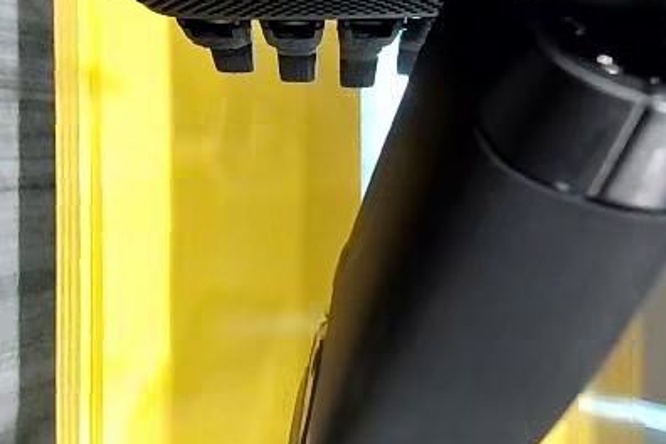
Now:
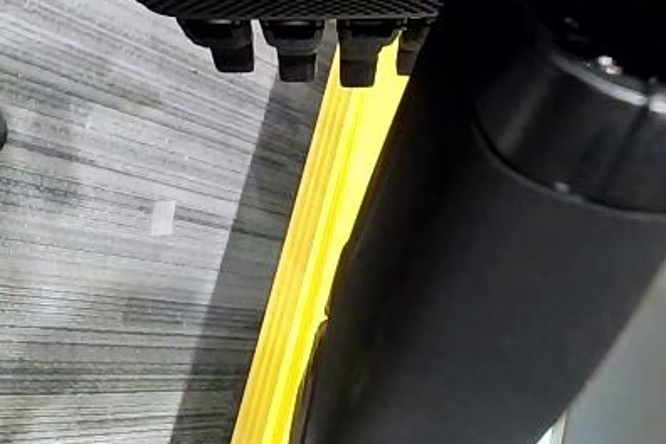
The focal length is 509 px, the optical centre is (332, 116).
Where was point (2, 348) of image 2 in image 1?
out of view
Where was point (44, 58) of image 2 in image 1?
out of view
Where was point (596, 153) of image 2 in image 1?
on the gripper
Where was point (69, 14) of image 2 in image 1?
out of view
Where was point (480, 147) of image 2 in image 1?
on the gripper
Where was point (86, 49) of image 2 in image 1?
out of view
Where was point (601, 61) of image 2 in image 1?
on the gripper
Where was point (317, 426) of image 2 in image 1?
on the gripper
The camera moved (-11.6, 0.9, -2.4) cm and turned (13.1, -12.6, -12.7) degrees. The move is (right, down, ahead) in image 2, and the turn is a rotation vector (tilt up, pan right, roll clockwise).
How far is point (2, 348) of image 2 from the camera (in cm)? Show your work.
Match in image 1: out of view, so can't triangulate
Depth by eye ≈ 50.3 cm
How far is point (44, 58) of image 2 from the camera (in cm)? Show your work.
Match in image 1: out of view, so can't triangulate
Depth by eye ≈ 53.3 cm
